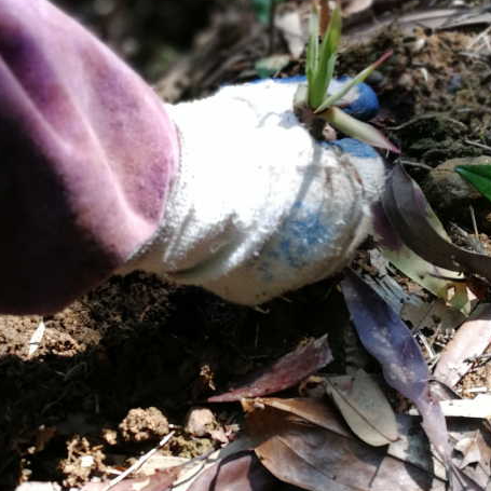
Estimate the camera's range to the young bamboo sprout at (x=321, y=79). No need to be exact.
20 in.
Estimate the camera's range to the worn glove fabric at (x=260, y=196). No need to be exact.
19 in.
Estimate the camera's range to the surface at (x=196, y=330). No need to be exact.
21 in.
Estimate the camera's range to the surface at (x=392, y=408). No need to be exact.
19 in.
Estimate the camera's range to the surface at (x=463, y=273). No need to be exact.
20 in.
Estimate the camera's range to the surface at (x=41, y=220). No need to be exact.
17 in.
